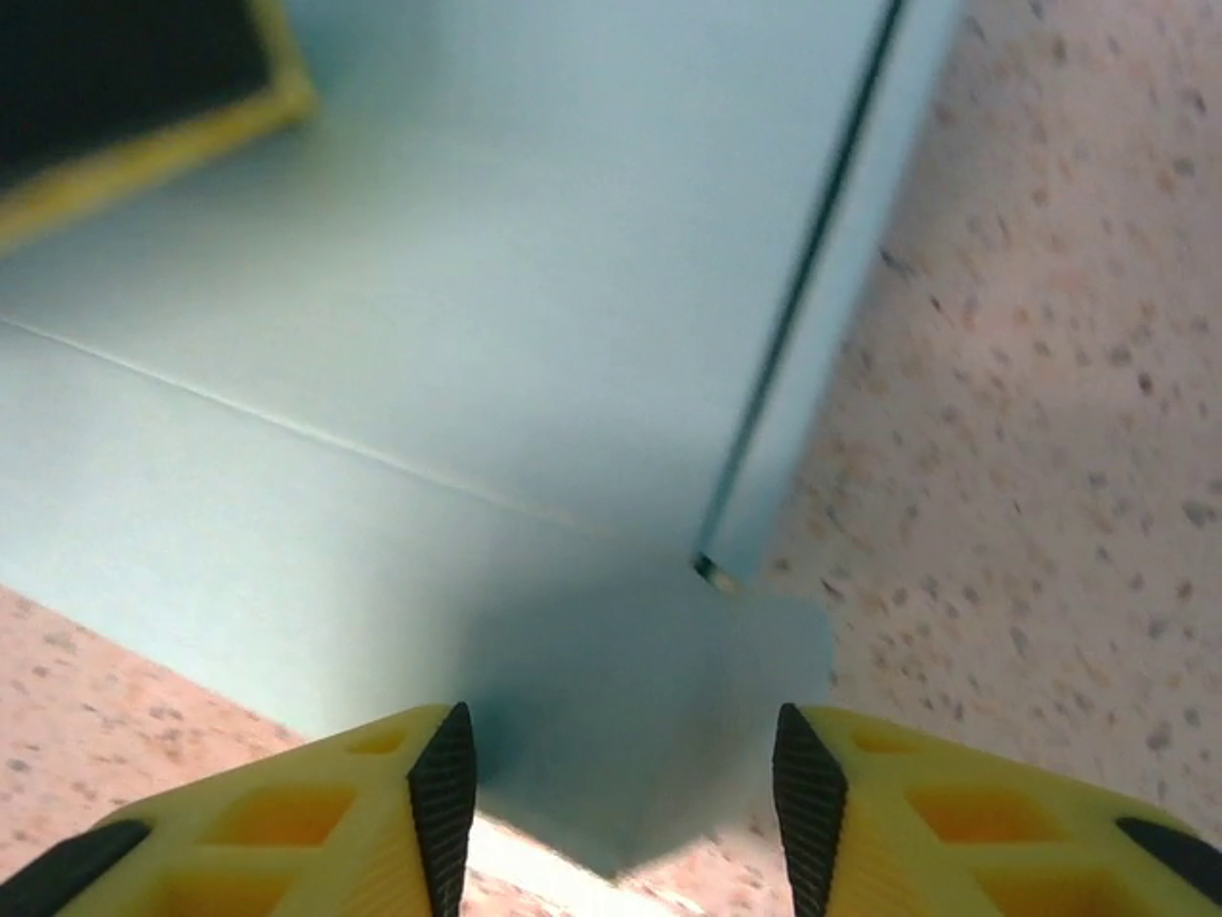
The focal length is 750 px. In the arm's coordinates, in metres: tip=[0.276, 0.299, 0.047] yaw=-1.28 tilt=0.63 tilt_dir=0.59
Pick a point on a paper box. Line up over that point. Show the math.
Paper box: at (631, 690)
Where the gripper would land: (629, 738)
Gap right in the image ≈ 0.000 m
Gap up in the image ≈ 0.006 m
Image right, in the arm's axes = (cos(yaw), sin(yaw)) = (cos(-1.28), sin(-1.28)) = (0.287, -0.958)
Image up, in the arm's axes = (-sin(yaw), cos(yaw)) = (0.958, 0.287)
Move = gap right * image right + gap up * image up = 0.000 * (0.287, -0.958) + 0.006 * (0.958, 0.287) = (0.006, 0.002) m
Goal = tip + move = (0.276, 0.299) + (0.006, 0.002) = (0.282, 0.301) m
Length of the move = sqrt(0.006^2 + 0.002^2) = 0.006 m
Lined up already (within 0.02 m)? 0.006 < 0.02, so yes
